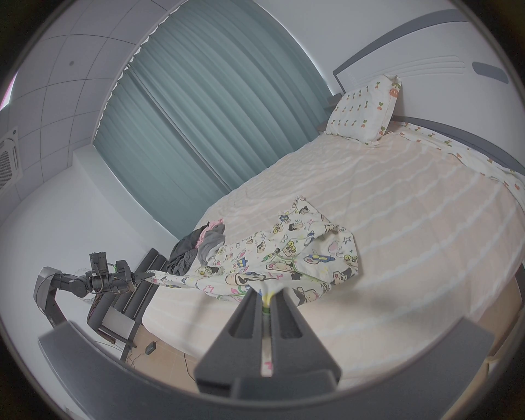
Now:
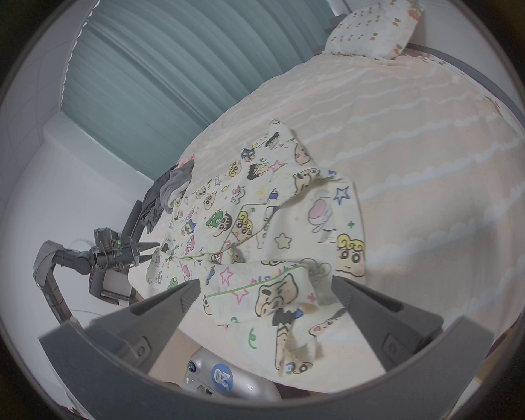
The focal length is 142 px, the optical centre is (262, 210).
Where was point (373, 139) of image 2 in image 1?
[363, 219]
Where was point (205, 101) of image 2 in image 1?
[228, 169]
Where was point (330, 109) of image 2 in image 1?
[336, 196]
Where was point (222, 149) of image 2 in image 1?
[255, 219]
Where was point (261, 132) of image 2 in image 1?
[288, 210]
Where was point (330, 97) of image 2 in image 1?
[335, 185]
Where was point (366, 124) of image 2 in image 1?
[359, 209]
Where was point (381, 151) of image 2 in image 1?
[367, 226]
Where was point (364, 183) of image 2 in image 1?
[359, 247]
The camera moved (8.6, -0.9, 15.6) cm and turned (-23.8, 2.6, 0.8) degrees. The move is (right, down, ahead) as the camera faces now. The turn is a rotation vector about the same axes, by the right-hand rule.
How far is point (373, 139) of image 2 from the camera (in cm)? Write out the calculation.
Same point in image 1: (363, 219)
Lens distortion: too large to triangulate
Estimated depth ~ 16.9 cm
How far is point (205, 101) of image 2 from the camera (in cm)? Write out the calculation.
Same point in image 1: (228, 169)
Lens distortion: too large to triangulate
Estimated depth ~ 121.7 cm
